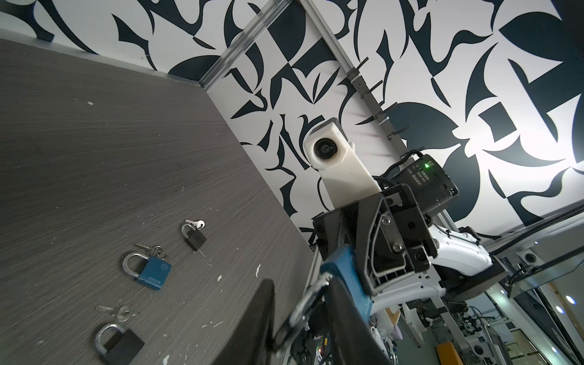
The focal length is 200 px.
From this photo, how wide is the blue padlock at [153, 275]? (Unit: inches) 2.4 in
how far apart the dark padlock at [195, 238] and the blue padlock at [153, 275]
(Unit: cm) 9.6 cm
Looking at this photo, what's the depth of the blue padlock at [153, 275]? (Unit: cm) 30.3 cm
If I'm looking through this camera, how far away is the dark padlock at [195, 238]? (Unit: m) 0.394 m
